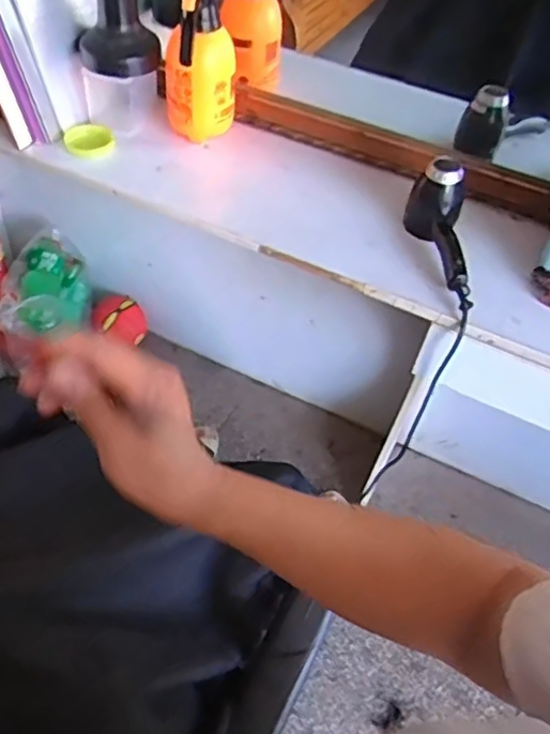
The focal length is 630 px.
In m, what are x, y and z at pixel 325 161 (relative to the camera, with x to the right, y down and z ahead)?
(0.091, -0.381, 1.219)

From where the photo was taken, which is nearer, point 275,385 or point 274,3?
point 274,3

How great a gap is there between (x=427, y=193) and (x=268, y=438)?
89.3 centimetres

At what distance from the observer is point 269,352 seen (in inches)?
68.68

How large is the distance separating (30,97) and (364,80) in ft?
2.871

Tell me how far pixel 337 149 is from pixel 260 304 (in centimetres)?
47.2

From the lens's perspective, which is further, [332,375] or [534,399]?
[332,375]

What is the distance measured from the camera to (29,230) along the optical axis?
74.28 inches

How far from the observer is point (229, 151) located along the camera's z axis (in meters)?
1.228

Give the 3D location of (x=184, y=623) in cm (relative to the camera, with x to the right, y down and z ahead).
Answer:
(-10.5, 29.7, 70.7)

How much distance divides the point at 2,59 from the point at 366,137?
2.198 feet

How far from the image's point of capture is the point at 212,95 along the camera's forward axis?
1195 millimetres

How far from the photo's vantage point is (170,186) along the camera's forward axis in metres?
1.158

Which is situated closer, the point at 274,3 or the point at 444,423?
the point at 274,3

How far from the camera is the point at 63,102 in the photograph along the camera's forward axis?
4.069 ft

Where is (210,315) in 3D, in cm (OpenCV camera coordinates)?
(-18.5, -14.2, 177.6)

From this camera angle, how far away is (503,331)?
0.984 meters

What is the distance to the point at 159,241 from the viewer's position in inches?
66.46

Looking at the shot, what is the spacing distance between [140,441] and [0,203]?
1775 millimetres

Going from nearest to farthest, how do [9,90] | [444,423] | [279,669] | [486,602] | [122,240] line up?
[486,602] < [279,669] < [9,90] < [444,423] < [122,240]

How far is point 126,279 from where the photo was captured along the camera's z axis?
6.102 ft

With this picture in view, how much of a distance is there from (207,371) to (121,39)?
95.2cm

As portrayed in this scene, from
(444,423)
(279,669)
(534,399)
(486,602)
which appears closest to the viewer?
(486,602)
